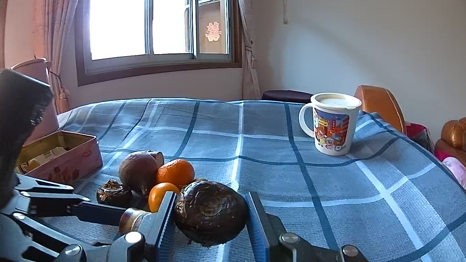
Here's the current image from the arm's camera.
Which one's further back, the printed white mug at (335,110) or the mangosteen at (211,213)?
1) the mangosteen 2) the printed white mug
2

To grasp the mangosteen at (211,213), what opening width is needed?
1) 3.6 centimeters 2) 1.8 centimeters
1

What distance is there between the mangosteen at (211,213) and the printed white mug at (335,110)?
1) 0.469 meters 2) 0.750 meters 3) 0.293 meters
3

